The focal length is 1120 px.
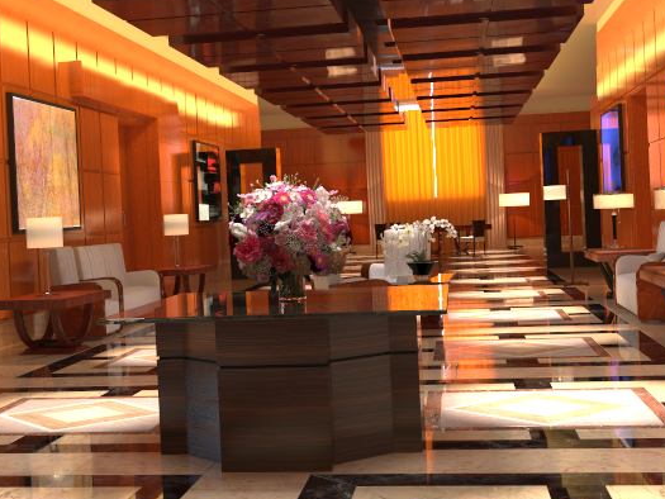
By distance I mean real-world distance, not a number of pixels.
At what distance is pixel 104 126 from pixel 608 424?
990 centimetres

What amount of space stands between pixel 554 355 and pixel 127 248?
9.12 metres

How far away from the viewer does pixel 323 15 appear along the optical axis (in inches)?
467

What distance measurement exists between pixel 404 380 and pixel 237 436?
2.89 feet

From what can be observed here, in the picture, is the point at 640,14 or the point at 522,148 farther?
the point at 522,148

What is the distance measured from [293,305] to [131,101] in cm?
1042

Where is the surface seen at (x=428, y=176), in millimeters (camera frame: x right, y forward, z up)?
(2757, 32566, 2102)

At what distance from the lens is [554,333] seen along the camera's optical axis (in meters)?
10.4

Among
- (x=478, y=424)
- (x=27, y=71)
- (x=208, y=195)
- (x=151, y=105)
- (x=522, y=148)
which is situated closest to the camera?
(x=478, y=424)

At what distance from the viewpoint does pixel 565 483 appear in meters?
4.84

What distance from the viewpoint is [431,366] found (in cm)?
853

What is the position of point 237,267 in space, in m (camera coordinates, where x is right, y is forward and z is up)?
(-1.83, 21.54, -0.35)

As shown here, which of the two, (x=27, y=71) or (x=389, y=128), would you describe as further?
(x=389, y=128)

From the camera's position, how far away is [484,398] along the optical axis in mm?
7039

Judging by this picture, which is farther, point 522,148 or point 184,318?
point 522,148

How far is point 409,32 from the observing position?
13.3 m

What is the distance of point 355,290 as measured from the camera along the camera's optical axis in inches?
250

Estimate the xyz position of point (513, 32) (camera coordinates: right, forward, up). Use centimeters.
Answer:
(219, 1375, 264)

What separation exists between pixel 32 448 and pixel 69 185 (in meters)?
7.38

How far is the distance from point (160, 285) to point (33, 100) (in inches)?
125

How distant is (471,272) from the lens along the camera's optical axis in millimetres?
20499

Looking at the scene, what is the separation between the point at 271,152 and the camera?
21388mm

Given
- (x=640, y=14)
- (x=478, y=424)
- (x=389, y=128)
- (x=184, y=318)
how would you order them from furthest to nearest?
(x=389, y=128) > (x=640, y=14) > (x=478, y=424) > (x=184, y=318)
